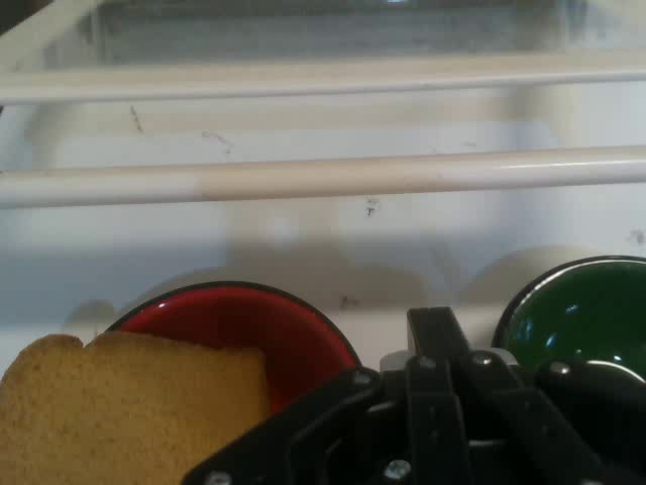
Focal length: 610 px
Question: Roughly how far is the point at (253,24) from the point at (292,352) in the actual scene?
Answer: 29.8 cm.

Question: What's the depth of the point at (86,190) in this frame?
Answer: 27.6 cm.

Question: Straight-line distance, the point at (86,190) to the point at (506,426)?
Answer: 22.3 cm.

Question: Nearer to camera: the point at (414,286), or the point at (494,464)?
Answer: The point at (494,464).

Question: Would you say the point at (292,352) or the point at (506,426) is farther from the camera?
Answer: The point at (292,352).

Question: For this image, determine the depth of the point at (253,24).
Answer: 50.5 cm.

